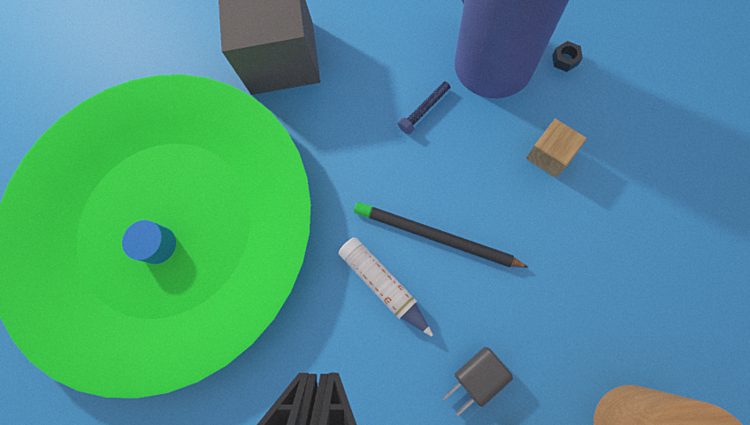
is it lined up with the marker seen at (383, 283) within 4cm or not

No.

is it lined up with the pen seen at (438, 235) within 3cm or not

No.

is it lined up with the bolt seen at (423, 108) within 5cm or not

No.

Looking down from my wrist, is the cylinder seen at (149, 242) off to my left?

Yes.

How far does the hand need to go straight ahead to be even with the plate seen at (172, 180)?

24.3cm.

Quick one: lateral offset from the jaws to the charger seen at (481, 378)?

Right by 8.3cm.

